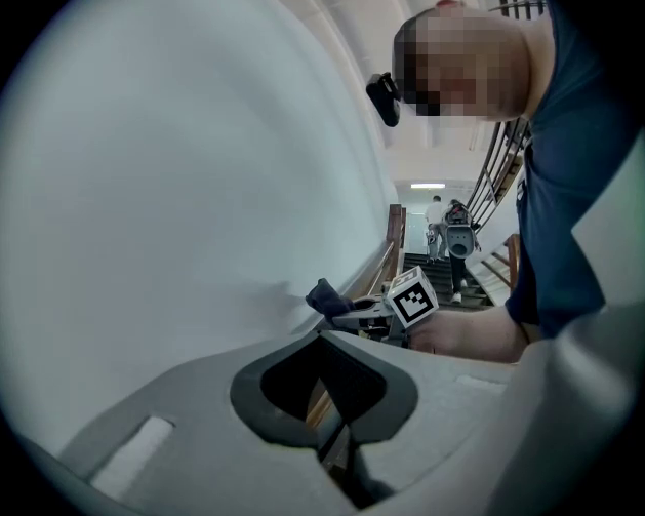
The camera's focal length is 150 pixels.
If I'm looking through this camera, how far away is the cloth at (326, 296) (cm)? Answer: Maybe 30.1 centimeters.
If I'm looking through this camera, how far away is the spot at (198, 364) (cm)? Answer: Maybe 5.4 centimeters.
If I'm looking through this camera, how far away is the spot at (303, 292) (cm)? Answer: Maybe 39.2 centimeters.
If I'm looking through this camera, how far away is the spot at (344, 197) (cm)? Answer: Maybe 59.8 centimeters.
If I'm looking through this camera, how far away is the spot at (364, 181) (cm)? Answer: Maybe 85.3 centimeters.
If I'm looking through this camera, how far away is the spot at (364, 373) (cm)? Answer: Maybe 6.2 centimeters.
